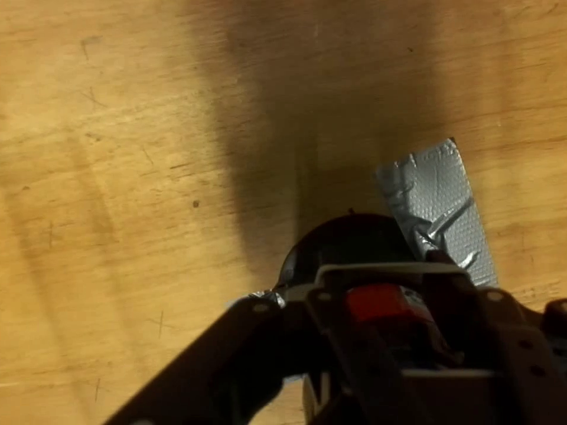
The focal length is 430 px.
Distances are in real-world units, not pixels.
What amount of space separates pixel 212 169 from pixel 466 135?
14.7 cm

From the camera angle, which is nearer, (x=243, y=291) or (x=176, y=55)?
(x=176, y=55)

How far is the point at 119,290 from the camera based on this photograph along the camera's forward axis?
28.0 cm

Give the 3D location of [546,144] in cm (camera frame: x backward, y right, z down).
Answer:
(-24.0, 15.0, -3.9)

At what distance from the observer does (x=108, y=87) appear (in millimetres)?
245

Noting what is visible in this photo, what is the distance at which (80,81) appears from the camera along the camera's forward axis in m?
0.245

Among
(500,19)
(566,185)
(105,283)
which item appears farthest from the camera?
(105,283)

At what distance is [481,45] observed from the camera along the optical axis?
226mm

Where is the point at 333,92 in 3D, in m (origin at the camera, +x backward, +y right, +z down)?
(-0.238, 0.028, -0.066)

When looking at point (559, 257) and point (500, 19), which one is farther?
point (559, 257)

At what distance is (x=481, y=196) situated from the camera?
0.820 feet

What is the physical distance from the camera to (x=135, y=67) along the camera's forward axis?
241 millimetres

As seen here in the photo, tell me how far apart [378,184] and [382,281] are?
110 mm

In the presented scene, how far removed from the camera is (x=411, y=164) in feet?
0.798

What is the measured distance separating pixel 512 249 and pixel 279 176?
0.487 feet

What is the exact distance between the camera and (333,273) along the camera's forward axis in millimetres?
145

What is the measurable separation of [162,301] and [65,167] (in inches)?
3.89
